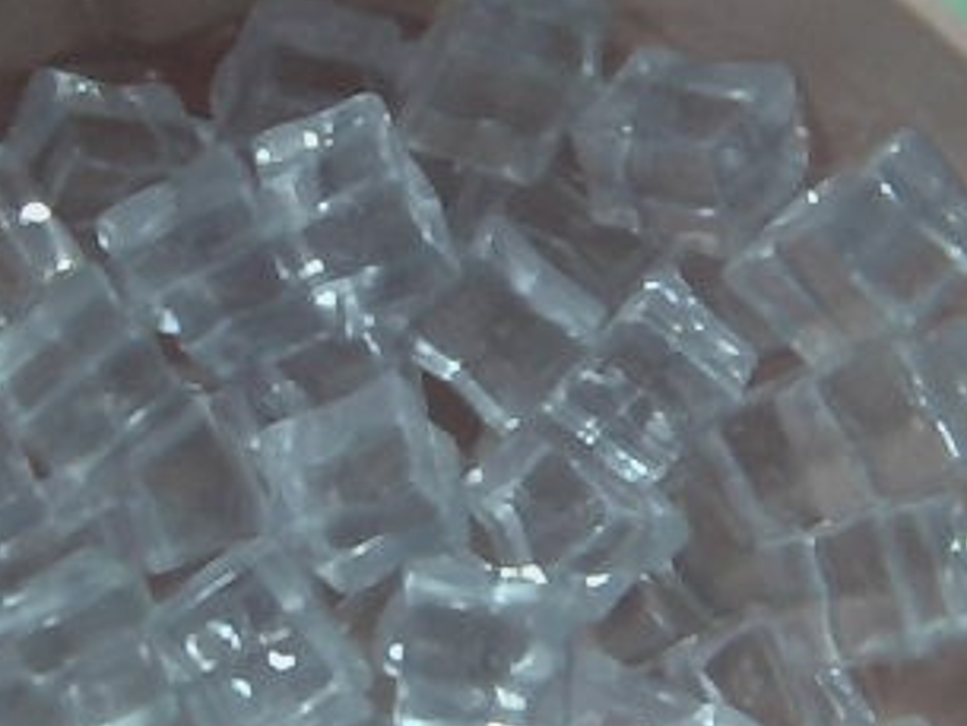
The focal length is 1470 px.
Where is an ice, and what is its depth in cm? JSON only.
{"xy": [505, 68], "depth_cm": 20.4}
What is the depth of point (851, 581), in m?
0.209
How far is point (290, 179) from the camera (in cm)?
20.2
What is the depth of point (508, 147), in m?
0.208
